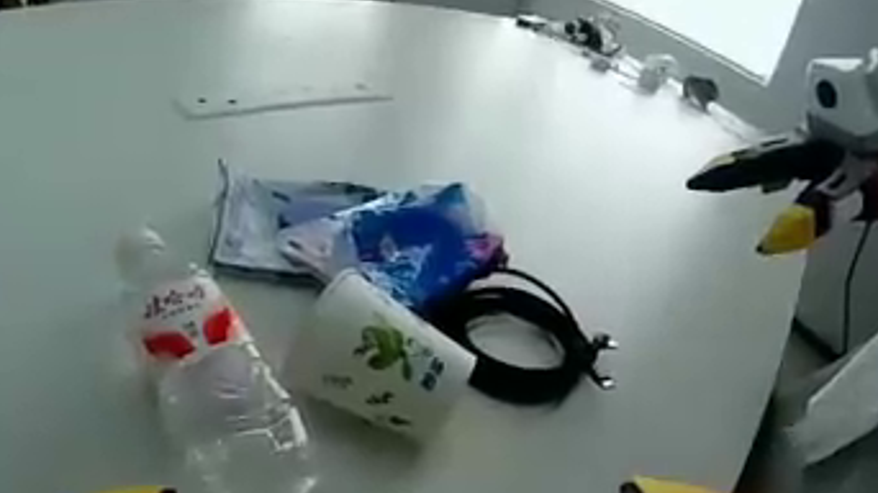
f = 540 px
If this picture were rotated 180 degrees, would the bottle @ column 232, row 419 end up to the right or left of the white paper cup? Right
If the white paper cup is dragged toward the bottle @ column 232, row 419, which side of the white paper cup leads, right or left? Left
